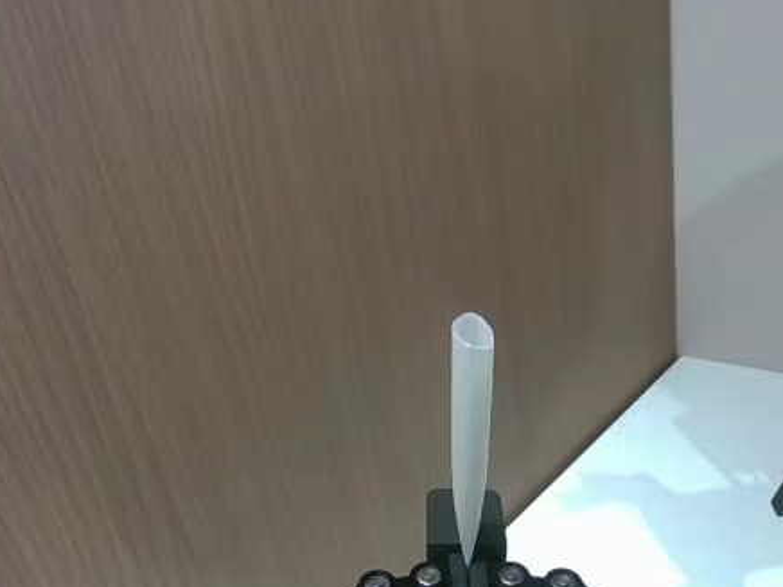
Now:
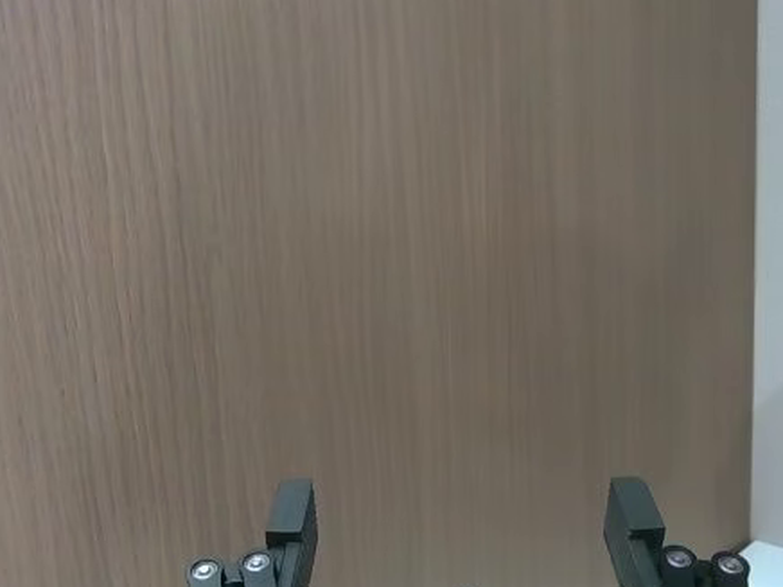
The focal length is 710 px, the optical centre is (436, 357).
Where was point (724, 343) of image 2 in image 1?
[643, 165]
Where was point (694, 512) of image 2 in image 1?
[621, 339]
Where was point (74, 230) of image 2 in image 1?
out of view
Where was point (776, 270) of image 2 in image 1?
[694, 78]
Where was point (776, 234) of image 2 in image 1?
[693, 38]
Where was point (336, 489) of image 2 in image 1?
[243, 395]
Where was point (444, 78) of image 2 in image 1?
out of view
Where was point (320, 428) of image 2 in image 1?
[213, 339]
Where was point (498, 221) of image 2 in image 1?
[378, 76]
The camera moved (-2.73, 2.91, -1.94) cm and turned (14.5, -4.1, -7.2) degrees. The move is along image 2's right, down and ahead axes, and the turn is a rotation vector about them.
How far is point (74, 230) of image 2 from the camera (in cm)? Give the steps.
Match in image 1: out of view, so can't triangulate
Depth by eye ≈ 26.6 cm
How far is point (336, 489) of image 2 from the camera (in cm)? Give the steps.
Match in image 1: (243, 395)
Lens distortion: small
Without the rotation = (243, 395) rotated by (-14.5, 4.1, 7.2) degrees = (275, 556)
Shift in y = 556 - 489 = 67 px
Pixels from centre = 556 - 357 = 199 px
Depth = (focal length × move down - pixels from centre × move ahead) / shift = (710 × 2.91 - 199 × (-1.94)) / 67 = (2066.1 - (-386.06)) / 67 = 2452.16 / 67 = 36.6 cm
